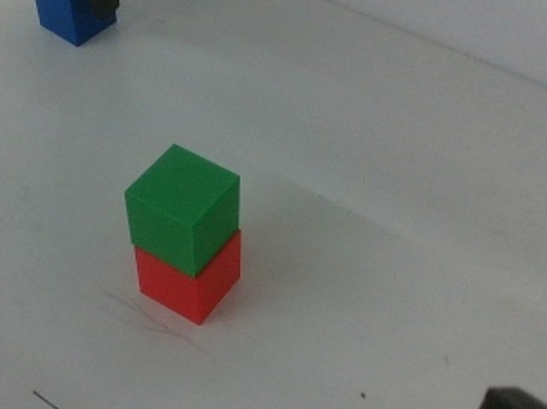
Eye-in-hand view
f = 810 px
Question: Which one is more distant from the lens: the point at column 537, row 85 or the red cube at column 188, row 280?
Answer: The point at column 537, row 85

Question: which of the point at column 262, row 310 and the green cube at column 183, row 208 does the camera see from farther away
Answer: The point at column 262, row 310

Question: How much greater is the camera distance to the point at column 13, row 27 than to the point at column 233, row 337? Report lengths in inches.
Answer: Approx. 8.2 in

Question: Is the point at column 194, row 330 in excess of 40 in from the lens? Answer yes or no.
Answer: No

Question: Determine the distance from the red cube at column 188, row 280 to the green cube at column 183, row 208. Report lengths in inches.
Answer: Approx. 2.3 in

